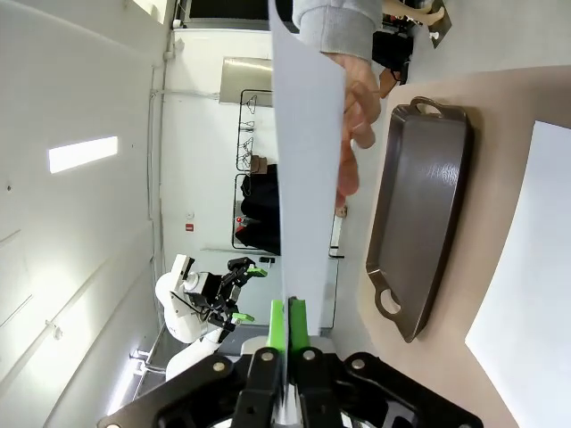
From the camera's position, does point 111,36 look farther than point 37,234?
Yes

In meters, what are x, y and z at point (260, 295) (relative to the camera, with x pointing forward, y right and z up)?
(4.828, -0.423, -1.097)

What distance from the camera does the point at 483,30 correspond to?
1349mm

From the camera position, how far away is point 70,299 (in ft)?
7.268

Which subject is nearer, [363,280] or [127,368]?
[363,280]

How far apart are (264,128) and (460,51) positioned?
2775mm

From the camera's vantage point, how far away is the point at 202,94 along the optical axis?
386.3 centimetres

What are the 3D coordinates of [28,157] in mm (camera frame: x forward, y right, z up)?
(1624, -1736, 446)

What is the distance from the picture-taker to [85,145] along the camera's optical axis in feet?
7.686

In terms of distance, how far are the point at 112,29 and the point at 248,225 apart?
2.979 m

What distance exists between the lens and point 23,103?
1.466m

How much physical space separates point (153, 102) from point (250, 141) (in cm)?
137.0

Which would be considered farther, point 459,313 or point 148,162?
point 148,162

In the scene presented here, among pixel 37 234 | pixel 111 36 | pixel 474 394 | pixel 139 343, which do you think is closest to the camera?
pixel 474 394

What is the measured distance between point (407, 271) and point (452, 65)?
1.805 metres

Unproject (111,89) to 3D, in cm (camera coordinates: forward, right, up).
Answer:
(263.1, -173.2, 131.5)

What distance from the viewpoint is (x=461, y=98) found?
0.417 m

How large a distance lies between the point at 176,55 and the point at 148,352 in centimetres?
405.0

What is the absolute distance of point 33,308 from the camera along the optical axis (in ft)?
5.529

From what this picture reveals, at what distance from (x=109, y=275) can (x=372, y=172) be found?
3.008 metres

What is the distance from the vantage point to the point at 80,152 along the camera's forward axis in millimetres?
2280

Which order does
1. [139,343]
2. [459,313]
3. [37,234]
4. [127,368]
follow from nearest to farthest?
[459,313]
[37,234]
[127,368]
[139,343]

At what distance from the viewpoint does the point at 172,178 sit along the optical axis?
422.1 centimetres
